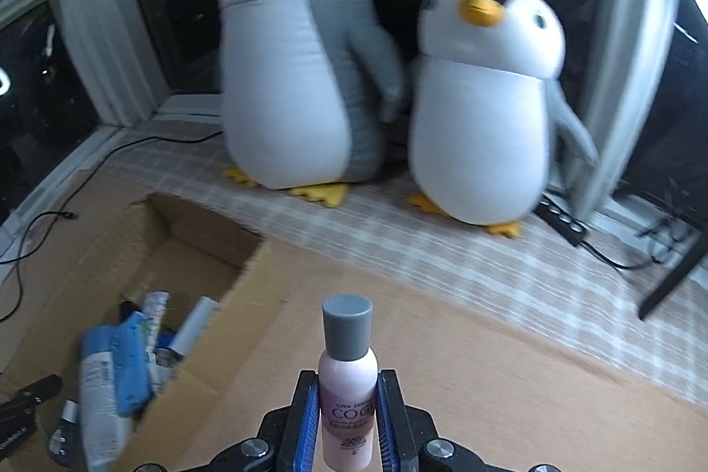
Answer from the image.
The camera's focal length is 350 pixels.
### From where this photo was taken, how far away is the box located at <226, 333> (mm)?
roughly 213 mm

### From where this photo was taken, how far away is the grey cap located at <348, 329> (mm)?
roughly 99 mm

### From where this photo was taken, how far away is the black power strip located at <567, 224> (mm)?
roughly 284 mm

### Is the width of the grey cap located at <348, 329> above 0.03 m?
no

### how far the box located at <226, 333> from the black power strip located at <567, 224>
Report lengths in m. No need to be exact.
roughly 0.31 m

